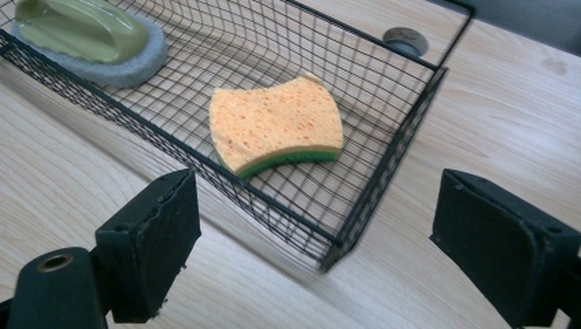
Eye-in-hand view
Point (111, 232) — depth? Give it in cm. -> 6.0 cm.
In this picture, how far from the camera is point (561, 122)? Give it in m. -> 0.272 m.
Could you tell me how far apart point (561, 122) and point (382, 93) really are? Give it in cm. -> 16.5 cm.
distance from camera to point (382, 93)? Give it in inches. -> 11.0 in.
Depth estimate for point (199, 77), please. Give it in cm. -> 28.3 cm.
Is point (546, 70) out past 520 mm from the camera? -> No.
